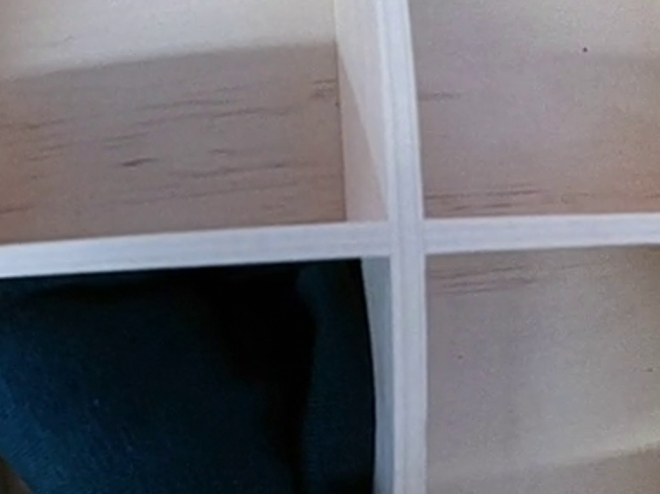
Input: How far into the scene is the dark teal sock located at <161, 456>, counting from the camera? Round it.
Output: Roughly 8 cm.
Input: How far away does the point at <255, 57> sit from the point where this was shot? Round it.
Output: 11 cm.
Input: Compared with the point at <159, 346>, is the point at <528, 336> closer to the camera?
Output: No
